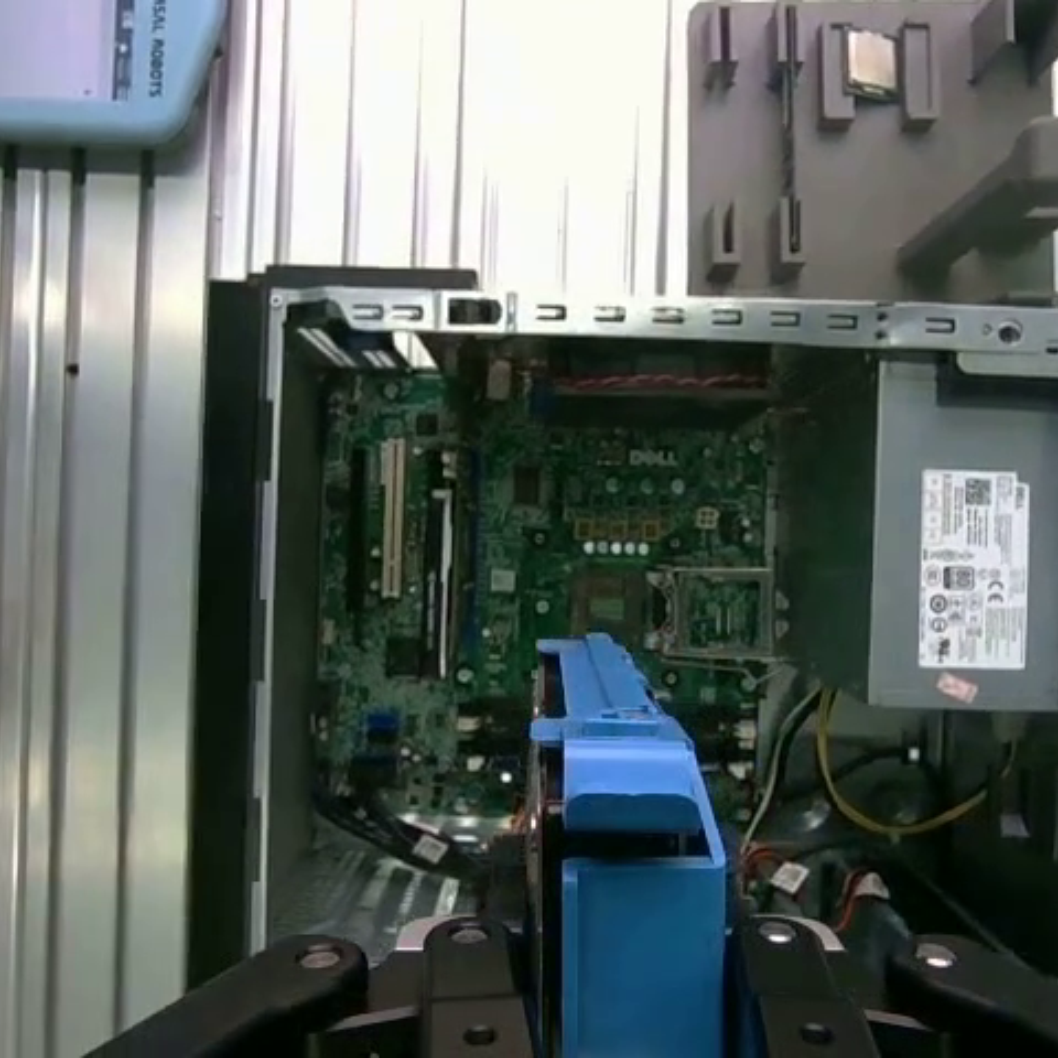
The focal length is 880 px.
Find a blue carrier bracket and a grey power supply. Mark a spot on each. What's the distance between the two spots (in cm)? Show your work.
Blue carrier bracket: pixel (622, 818), depth: about 11.5 cm
Grey power supply: pixel (953, 554), depth: about 34.2 cm
Offset across the image: about 15.2 cm
Depth offset = 34.2 - 11.5 = 22.7 cm
Distance = sqrt(offset across the image^2 + depth offset^2) = sqrt(15.2^2 + 22.7^2) = 27.3 cm
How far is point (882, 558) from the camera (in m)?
0.343
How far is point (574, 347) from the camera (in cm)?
33.9
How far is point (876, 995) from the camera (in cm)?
11.0
